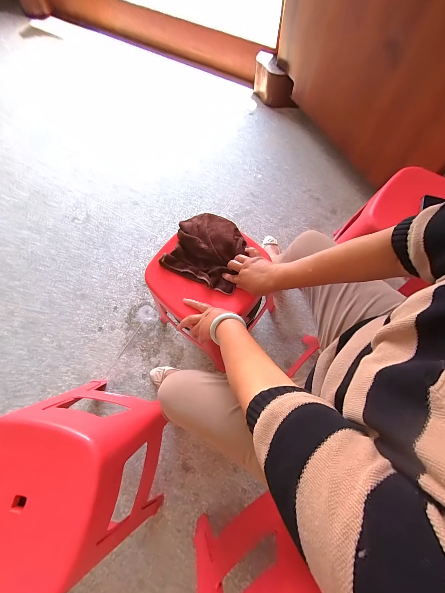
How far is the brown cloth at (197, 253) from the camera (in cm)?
64.6
